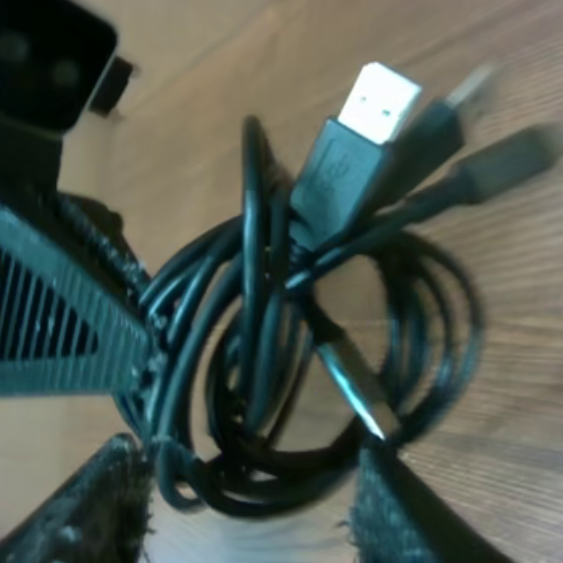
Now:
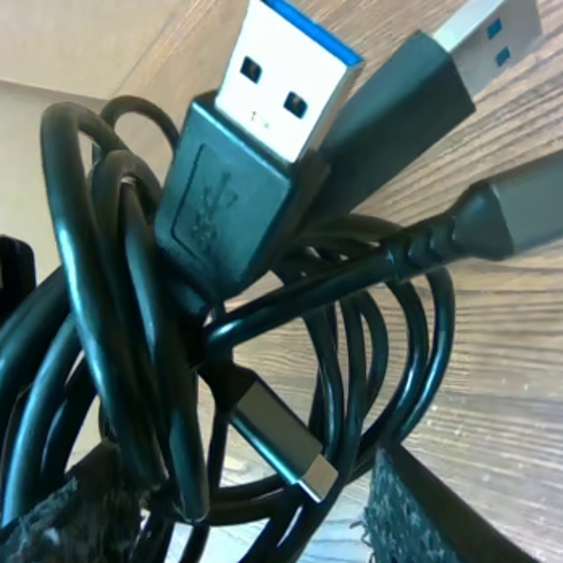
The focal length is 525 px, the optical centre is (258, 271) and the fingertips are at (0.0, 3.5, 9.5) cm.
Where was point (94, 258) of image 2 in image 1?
[262, 206]
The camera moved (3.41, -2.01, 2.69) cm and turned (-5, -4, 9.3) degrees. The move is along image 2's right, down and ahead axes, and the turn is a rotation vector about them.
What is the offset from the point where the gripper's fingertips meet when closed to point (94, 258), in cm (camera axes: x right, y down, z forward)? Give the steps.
Same point in image 1: (262, 206)
Lens distortion: small
With the camera's turn undone = (262, 206) rotated by (5, 4, -9.3) degrees = (284, 156)
Disparity in x = 284 - 94 = 190 px
Pixels from centre = 284 - 258 = 26 px
Depth = (focal length * move right - pixels from centre * move ahead) / disparity = (525 * 3.41 - 26 * 2.69) / 190 = (1790.25 - 69.94) / 190 = 1720.31 / 190 = 9.1 cm
Right of the camera = (x - centre x) * depth / focal length = (94 - 258) * 9.1 / 525 = -2.8 cm
Down from the camera = (y - centre y) * depth / focal length = (258 - 271) * 9.1 / 525 = -0.2 cm
From the fingertips = (right, down, depth) - fingertips = (-2.8, -0.2, 9.1) - (0.0, 3.5, 9.5) = (-2.8, -3.7, -0.4) cm
Between the fingers? no
